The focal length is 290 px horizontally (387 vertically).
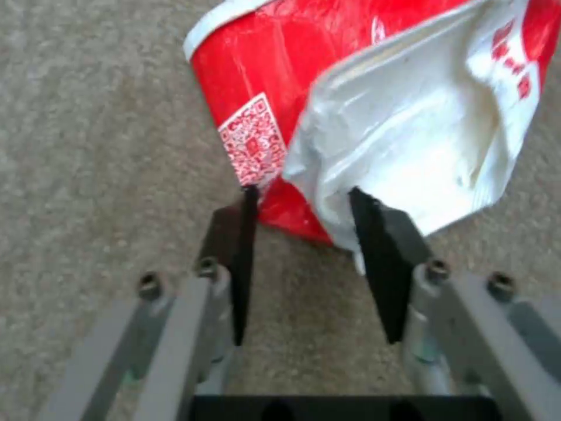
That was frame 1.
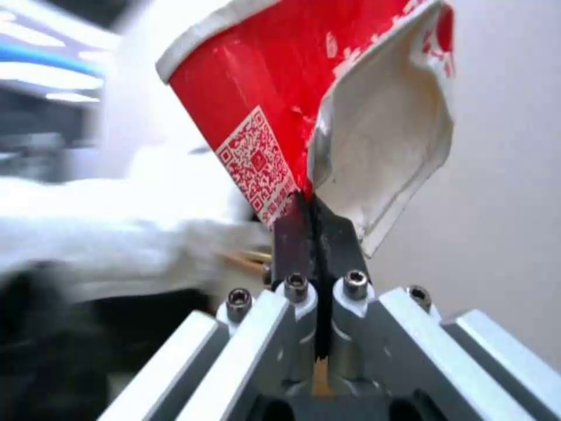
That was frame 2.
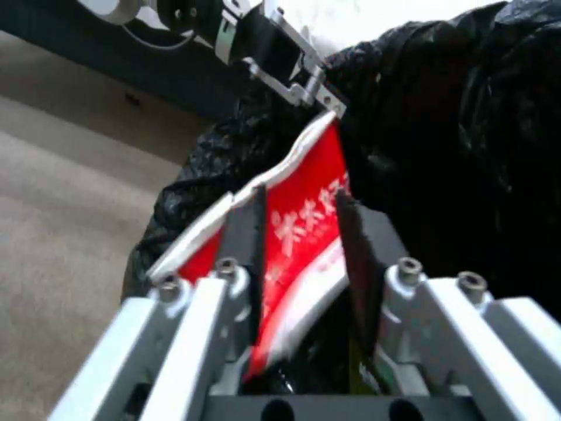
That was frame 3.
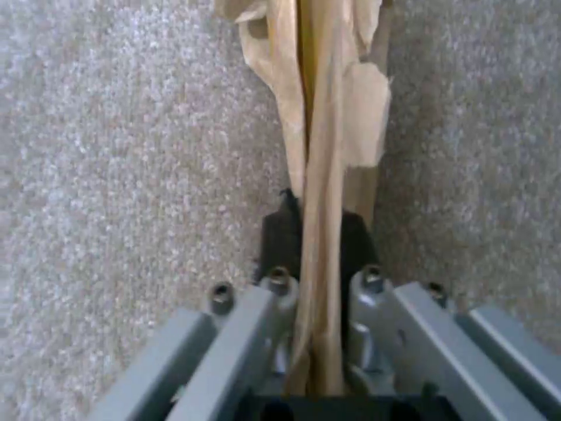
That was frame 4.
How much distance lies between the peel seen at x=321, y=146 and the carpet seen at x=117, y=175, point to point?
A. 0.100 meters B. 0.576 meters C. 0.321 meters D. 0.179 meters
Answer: A
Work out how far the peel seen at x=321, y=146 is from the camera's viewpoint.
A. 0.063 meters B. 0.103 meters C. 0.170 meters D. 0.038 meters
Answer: B
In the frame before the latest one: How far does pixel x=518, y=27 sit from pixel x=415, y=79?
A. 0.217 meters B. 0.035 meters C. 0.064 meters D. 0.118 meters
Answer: C
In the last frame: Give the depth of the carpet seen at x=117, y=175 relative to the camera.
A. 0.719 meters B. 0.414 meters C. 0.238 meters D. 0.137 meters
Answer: D
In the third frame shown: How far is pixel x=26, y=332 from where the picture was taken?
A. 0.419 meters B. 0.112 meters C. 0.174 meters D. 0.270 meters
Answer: A
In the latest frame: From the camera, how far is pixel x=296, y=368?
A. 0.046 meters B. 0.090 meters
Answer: B
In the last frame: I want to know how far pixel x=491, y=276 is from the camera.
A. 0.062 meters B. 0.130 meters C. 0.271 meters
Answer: B
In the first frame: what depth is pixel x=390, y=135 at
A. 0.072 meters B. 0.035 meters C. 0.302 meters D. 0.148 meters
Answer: D
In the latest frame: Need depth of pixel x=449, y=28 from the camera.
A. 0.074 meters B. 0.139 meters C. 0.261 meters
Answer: B
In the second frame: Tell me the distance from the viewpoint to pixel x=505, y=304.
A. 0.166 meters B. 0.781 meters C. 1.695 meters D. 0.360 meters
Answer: B
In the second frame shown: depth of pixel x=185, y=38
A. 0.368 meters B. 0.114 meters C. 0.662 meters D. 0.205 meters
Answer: B
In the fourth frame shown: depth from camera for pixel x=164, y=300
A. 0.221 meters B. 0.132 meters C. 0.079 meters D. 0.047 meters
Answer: B
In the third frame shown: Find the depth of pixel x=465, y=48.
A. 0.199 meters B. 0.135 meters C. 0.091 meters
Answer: A
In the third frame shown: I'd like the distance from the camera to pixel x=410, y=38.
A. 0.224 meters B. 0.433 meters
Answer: A
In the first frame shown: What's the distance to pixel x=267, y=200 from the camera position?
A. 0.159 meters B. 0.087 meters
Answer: A
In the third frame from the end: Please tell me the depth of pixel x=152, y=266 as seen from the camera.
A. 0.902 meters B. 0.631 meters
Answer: A
